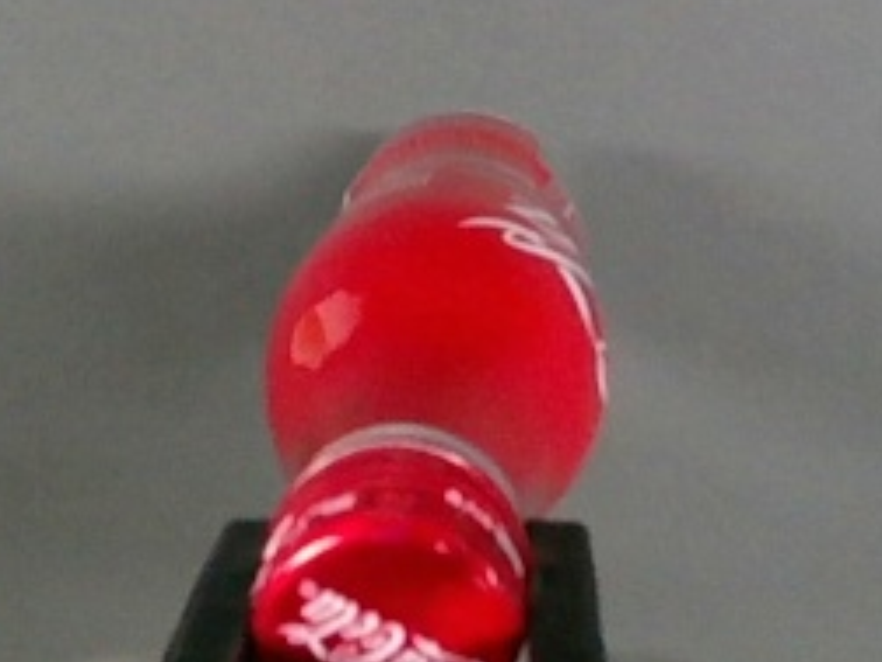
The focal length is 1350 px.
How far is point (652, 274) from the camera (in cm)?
38.0
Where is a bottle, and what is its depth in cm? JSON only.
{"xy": [435, 341], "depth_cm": 18.1}
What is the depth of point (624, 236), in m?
0.378
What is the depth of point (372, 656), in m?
0.127
